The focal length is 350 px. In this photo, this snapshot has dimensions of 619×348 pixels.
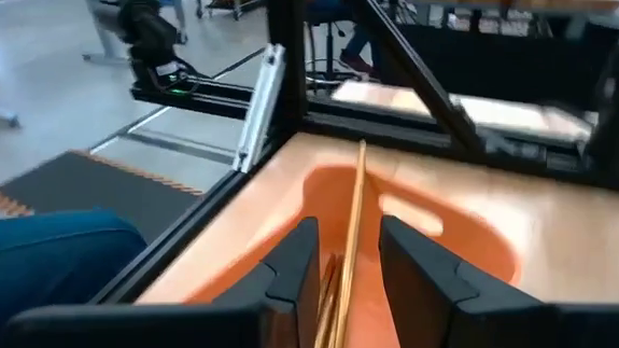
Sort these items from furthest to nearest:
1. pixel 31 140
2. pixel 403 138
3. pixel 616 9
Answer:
pixel 31 140
pixel 616 9
pixel 403 138

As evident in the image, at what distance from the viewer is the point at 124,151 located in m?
2.092

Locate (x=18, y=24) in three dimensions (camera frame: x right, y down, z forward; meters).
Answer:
(-3.325, -1.711, 4.020)

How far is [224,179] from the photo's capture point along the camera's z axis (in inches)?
15.08

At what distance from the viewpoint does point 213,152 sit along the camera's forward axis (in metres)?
2.061

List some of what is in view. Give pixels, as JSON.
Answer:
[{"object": "gold fork", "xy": [354, 192]}]

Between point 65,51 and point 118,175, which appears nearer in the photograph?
point 118,175

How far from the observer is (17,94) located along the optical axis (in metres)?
2.659

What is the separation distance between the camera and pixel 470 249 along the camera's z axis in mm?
211

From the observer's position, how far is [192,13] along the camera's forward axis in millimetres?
4762

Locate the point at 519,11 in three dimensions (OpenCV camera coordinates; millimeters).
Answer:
(819, -634, 1362)

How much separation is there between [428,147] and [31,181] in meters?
2.091

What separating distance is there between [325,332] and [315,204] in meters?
0.089

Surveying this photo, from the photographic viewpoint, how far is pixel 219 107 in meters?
0.514

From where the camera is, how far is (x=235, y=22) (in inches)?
177.43

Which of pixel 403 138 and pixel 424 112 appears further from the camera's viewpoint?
pixel 424 112

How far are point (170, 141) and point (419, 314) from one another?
2292 millimetres

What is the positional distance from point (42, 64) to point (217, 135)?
7.049ft
